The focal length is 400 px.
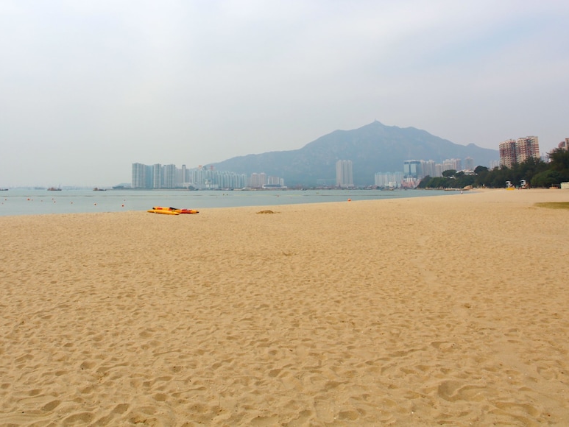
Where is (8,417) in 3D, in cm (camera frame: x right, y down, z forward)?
(-205, 152, 313)

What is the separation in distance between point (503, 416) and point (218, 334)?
9.93 feet

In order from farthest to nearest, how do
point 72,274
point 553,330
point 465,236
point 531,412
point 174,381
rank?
point 465,236, point 72,274, point 553,330, point 174,381, point 531,412

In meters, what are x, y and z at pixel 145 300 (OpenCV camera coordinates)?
(-2.10, 1.32, 6.26)

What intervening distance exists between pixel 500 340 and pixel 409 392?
1.66 metres

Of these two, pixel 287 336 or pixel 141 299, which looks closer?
pixel 287 336

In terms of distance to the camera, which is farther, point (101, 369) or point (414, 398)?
point (101, 369)

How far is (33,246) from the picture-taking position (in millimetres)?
11973

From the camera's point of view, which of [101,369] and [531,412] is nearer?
[531,412]

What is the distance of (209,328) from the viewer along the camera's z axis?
16.2 feet

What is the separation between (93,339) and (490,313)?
4875 millimetres

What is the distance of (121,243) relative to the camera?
12578 millimetres

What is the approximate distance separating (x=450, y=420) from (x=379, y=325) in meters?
2.01

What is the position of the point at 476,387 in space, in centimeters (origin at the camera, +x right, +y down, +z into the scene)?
(162, 147, 328)

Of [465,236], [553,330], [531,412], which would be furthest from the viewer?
[465,236]

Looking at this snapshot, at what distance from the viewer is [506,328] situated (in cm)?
456

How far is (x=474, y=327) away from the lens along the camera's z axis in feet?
15.2

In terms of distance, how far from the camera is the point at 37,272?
27.5 ft

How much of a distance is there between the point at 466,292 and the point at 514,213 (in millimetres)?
17240

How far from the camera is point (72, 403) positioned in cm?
331

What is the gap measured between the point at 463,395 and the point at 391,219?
1652 cm

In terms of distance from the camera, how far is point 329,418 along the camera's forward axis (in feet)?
9.68

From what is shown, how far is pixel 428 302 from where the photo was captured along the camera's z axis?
5.71 meters
